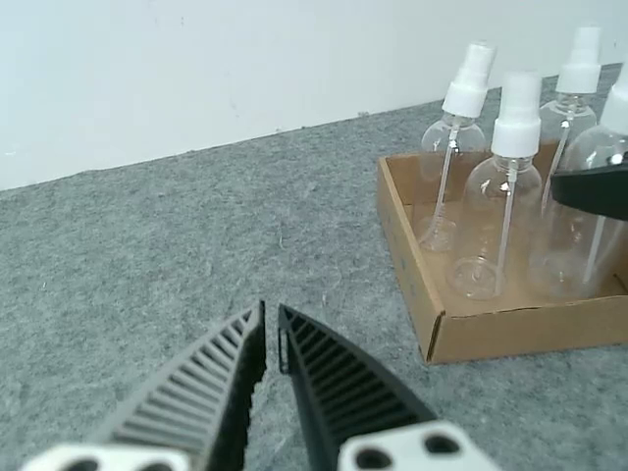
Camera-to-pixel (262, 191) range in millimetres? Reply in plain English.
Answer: About 361 millimeters from the camera.
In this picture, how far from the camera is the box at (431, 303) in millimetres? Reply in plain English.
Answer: Depth: 226 millimeters.
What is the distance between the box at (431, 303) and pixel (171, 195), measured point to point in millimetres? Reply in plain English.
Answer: Around 237 millimeters.
